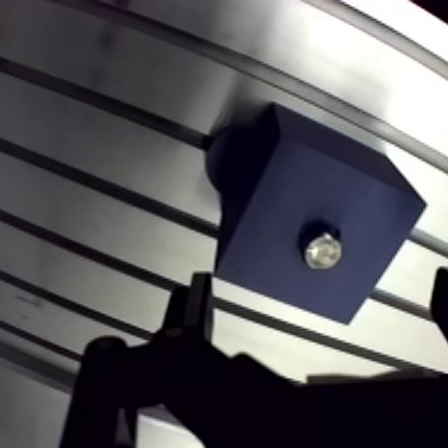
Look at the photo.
Given the location of the small metallic bolt at 323,249, what camera-frame translation (left/right, up/down, forward/back) would bring the blue cube-shaped block at 300,179 to it?
11 mm to the right, 30 mm down, 8 mm forward.
Does the width of the small metallic bolt exceed 30 mm?
No.
